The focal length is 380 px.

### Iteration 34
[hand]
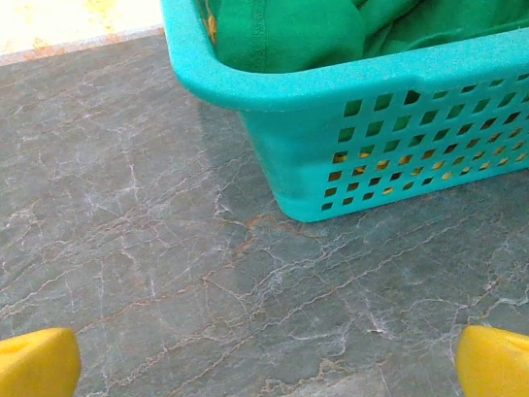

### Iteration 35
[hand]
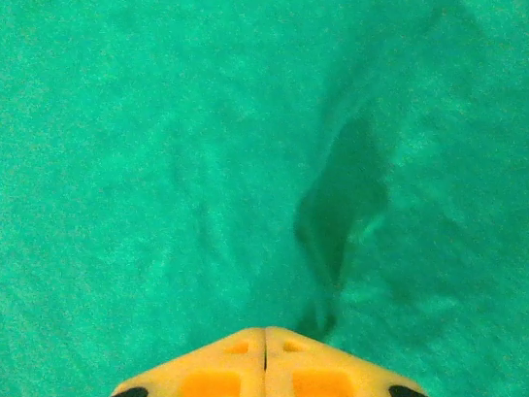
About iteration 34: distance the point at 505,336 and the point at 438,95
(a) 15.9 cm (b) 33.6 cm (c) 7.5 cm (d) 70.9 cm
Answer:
(c) 7.5 cm
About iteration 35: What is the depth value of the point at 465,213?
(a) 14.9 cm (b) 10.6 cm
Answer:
(b) 10.6 cm
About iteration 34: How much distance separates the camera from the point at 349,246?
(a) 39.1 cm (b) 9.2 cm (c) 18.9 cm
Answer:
(c) 18.9 cm
